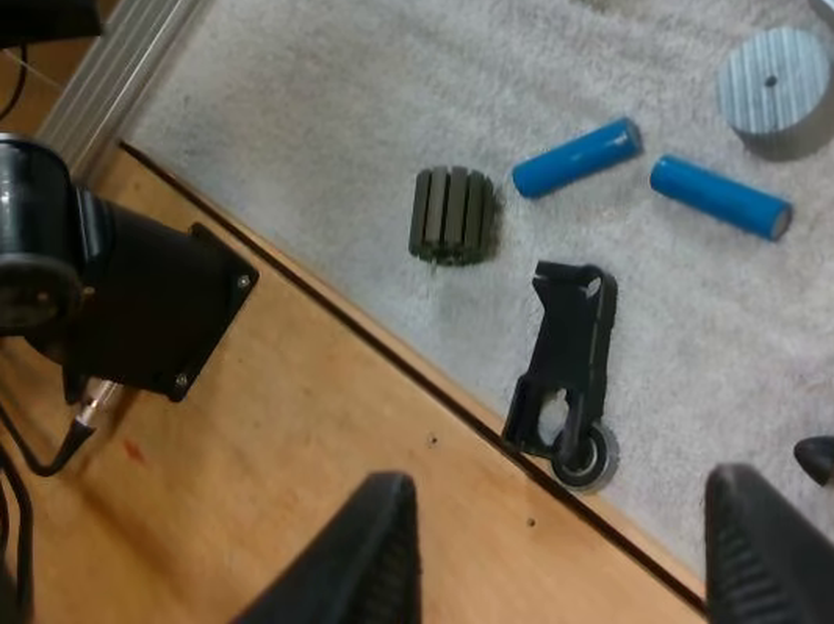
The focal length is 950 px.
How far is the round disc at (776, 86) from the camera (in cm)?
42.2
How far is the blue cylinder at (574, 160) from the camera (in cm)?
47.5
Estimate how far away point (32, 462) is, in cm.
61.6
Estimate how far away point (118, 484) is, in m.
0.588
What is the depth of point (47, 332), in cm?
51.3
